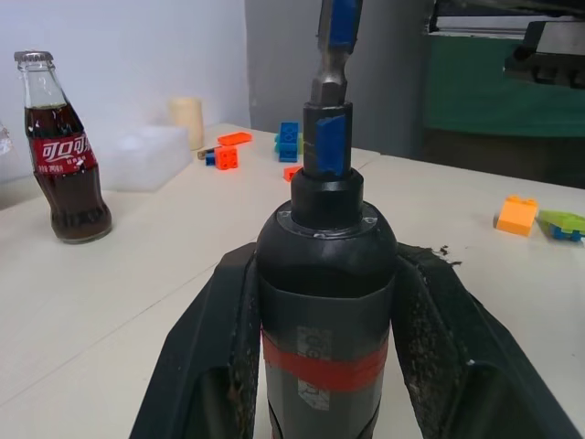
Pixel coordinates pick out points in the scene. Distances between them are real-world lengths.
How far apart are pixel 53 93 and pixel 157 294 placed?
220mm

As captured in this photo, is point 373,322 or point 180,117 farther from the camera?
point 180,117

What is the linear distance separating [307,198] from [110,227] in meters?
0.392

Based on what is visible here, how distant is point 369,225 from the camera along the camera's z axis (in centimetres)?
8.0

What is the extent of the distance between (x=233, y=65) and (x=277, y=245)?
0.862 metres

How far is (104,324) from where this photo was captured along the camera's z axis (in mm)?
273

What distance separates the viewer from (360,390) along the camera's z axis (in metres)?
0.089

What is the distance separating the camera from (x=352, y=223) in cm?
7.9

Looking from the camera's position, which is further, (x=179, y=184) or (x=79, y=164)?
(x=179, y=184)

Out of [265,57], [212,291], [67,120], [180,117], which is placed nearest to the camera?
[212,291]

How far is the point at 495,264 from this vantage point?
0.342 metres

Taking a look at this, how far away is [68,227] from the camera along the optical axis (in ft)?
1.222

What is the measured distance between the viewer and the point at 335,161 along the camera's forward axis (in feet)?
0.245

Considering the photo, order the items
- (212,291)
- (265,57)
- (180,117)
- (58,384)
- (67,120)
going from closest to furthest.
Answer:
(212,291)
(58,384)
(67,120)
(180,117)
(265,57)

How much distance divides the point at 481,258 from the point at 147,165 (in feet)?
1.383

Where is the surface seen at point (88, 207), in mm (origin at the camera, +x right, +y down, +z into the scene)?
(-215, -15, 378)

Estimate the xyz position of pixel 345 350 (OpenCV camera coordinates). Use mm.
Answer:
(12, 29, 81)

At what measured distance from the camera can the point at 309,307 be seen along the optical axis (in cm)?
7.8

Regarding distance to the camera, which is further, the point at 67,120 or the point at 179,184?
the point at 179,184

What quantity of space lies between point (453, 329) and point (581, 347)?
0.866 feet

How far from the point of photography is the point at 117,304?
0.966ft

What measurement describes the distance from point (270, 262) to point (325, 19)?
5.0cm

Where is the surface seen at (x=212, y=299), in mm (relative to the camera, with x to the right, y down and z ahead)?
(-16, 15, 71)
